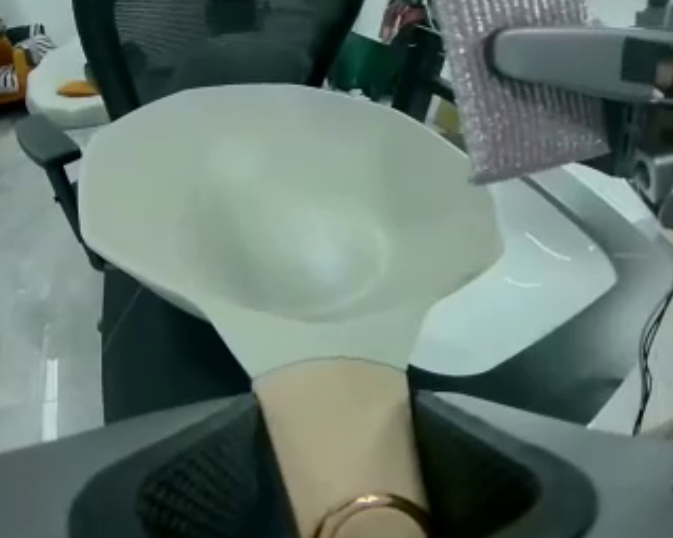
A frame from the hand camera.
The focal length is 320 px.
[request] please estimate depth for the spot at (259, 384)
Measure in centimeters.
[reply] 11.6 cm
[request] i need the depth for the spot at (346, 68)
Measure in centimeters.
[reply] 274.5 cm
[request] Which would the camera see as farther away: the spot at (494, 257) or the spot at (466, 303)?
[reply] The spot at (466, 303)
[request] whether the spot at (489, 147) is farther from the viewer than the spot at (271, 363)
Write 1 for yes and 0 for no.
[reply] 1
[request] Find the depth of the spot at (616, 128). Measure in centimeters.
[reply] 13.0 cm
